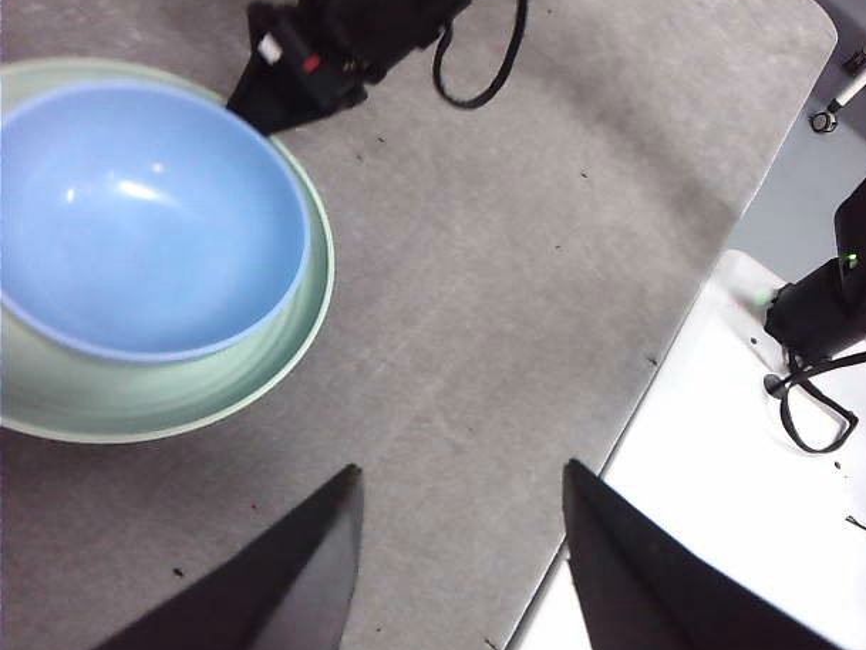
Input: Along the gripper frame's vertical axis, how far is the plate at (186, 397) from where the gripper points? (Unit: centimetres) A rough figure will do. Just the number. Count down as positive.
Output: 6
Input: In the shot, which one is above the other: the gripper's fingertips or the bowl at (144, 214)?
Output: the bowl at (144, 214)
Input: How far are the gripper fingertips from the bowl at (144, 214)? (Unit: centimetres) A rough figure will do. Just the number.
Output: 27
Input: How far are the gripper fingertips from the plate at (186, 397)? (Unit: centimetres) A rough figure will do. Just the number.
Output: 22
